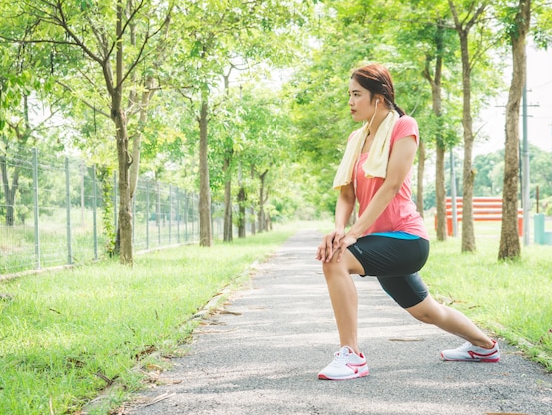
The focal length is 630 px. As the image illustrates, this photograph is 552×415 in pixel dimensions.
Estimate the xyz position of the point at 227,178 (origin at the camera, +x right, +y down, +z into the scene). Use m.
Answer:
(-2.16, -1.28, 27.83)

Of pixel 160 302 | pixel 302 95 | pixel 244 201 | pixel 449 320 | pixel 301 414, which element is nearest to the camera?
pixel 301 414

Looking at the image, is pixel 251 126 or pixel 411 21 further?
pixel 251 126

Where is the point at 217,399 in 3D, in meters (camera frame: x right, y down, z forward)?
(-0.35, 1.12, 3.69)

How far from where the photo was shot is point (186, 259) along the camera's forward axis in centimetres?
1449

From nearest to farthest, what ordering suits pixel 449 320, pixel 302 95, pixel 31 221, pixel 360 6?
1. pixel 449 320
2. pixel 31 221
3. pixel 360 6
4. pixel 302 95

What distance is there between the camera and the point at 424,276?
10.4m

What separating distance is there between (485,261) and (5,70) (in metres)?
9.47

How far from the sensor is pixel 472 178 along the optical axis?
1570 centimetres

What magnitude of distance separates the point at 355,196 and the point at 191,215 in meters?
24.2

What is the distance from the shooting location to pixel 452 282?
921 cm

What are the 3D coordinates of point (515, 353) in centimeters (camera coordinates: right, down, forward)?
(184, 112, 482)

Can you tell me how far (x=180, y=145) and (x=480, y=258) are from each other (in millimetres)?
14700

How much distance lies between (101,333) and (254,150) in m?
23.8

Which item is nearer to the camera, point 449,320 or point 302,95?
point 449,320

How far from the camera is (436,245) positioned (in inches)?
758

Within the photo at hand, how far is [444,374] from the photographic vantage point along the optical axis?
164 inches

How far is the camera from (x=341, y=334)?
3989 millimetres

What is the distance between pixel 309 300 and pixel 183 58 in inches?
251

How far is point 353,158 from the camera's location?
4.14m

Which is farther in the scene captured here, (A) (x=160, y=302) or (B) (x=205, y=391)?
(A) (x=160, y=302)

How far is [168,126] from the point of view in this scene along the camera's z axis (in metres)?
17.1

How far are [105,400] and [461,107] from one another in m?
19.9
